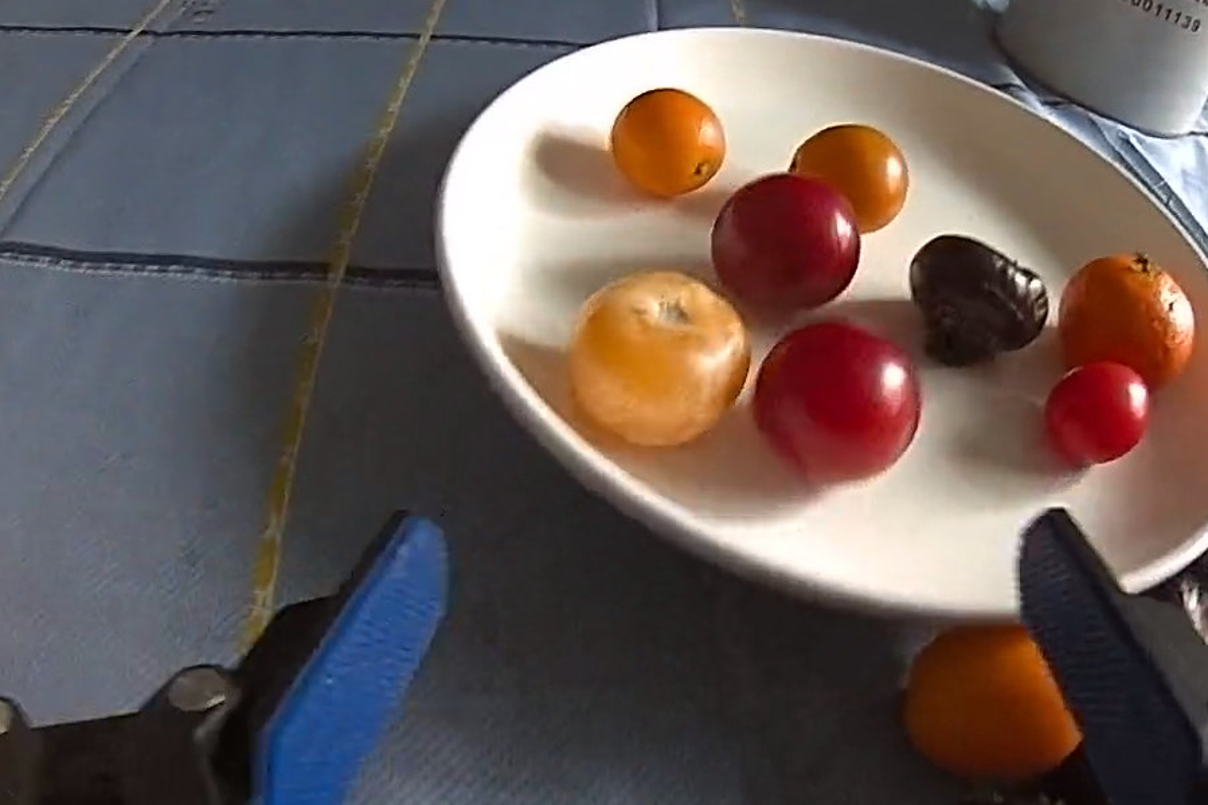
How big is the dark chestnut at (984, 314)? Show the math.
Physical size: about 3.7 cm
Edge pixels: (963, 236), (997, 358)
Apparent size = sqrt((997 - 963)^2 + (358 - 236)^2) = 127 px
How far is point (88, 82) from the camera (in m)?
0.279
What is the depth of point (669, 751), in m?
0.154
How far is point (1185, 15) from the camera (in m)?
0.380
